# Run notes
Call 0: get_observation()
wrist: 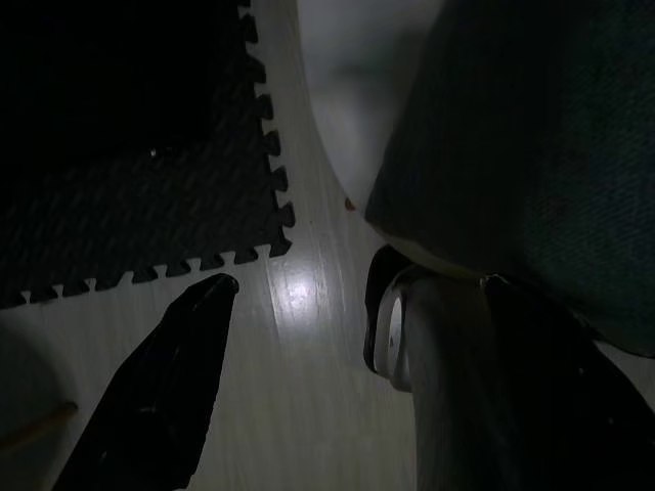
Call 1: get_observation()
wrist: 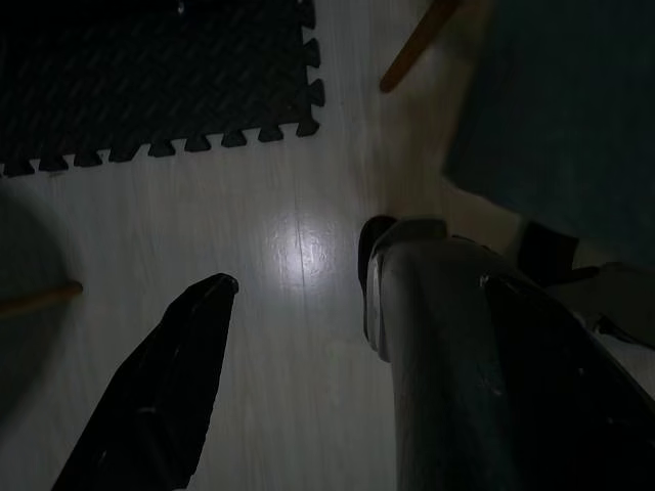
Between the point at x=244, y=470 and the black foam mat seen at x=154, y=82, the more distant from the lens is the point at x=244, y=470.
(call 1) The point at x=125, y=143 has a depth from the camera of 58.5 cm.
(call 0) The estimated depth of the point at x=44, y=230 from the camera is 62.1 cm.
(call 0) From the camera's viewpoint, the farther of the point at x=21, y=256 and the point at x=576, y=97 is the point at x=21, y=256.
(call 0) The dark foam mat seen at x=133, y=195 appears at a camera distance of 60.6 cm.
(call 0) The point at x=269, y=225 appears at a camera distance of 60.9 cm.
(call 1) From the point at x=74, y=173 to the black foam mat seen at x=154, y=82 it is 17.9 cm.
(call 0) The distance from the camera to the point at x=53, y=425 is 61.7 cm.
